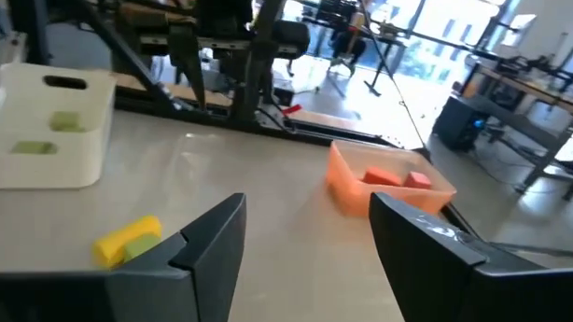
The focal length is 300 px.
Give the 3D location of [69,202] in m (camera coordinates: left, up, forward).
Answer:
(0.251, -0.047, 0.346)

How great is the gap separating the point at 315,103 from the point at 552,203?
7.852 ft

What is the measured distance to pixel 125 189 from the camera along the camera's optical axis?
1.267ft

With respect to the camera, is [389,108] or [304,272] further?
[389,108]

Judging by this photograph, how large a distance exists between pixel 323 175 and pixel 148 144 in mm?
297

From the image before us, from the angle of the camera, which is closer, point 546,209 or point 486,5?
point 546,209

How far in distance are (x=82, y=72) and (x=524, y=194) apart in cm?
342.3

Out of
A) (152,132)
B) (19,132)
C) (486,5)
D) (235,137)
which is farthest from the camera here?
(486,5)

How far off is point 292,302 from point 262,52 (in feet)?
0.865

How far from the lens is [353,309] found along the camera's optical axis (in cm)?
32.3

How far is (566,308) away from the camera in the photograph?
0.043 meters

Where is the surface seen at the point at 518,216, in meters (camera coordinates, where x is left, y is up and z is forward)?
(-1.839, -0.436, 2.371)

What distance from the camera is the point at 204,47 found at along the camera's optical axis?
327 millimetres

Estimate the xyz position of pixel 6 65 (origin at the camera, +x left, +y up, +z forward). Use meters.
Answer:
(0.391, 0.132, 0.413)

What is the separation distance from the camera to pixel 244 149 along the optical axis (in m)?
0.548

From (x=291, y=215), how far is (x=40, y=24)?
0.490m

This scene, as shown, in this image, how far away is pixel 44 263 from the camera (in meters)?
0.279

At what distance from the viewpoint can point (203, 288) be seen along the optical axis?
0.214 ft

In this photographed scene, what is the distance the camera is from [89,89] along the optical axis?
0.469 m

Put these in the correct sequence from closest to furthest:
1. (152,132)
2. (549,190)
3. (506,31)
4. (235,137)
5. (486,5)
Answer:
(152,132), (235,137), (549,190), (506,31), (486,5)

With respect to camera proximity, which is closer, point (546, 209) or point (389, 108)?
point (546, 209)

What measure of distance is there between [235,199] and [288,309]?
247 mm

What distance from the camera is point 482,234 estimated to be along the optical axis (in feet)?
6.670
